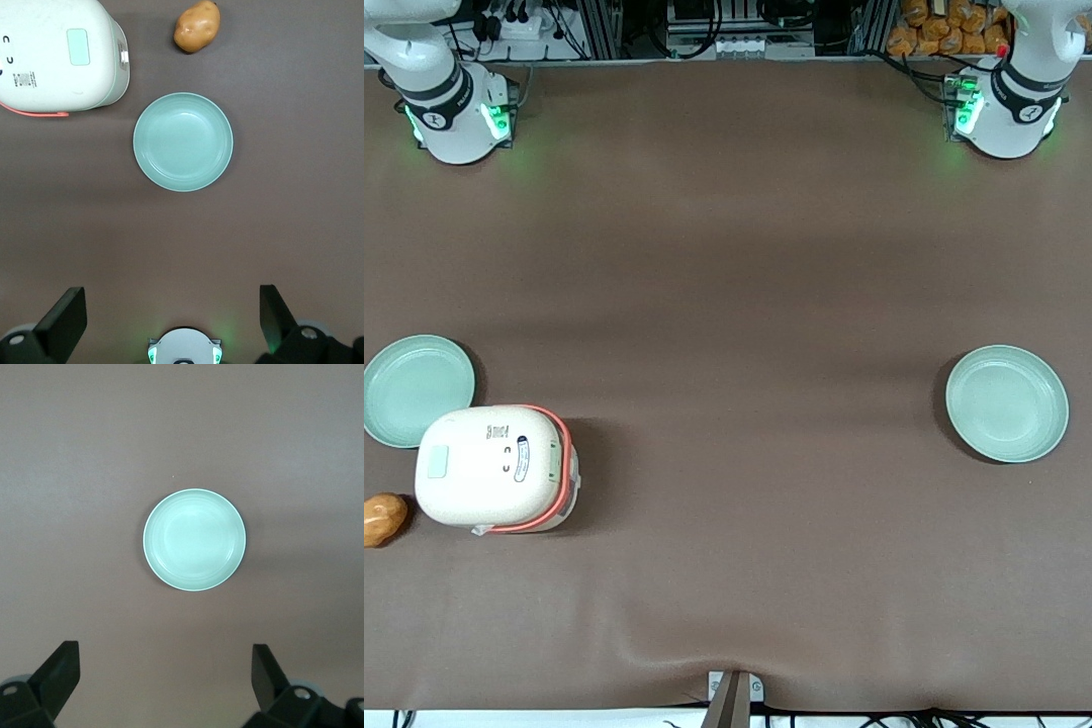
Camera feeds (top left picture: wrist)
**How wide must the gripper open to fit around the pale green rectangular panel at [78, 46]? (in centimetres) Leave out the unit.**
2.5

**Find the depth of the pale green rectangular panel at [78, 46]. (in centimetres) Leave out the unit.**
38.3

